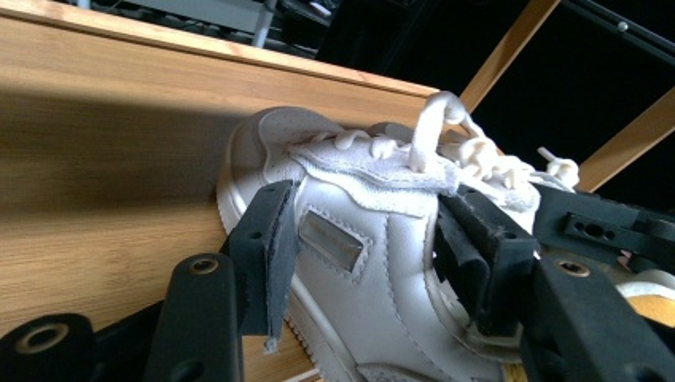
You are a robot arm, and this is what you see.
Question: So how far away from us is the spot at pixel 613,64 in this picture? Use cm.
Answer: around 91.6 cm

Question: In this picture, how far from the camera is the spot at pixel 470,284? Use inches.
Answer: around 3.0 in

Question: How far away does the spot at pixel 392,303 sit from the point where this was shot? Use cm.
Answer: around 8.5 cm

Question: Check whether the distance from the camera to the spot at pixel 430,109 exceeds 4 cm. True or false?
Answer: true

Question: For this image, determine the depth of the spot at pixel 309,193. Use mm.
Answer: around 103 mm

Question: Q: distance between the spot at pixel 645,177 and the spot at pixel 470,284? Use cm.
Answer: around 114.1 cm

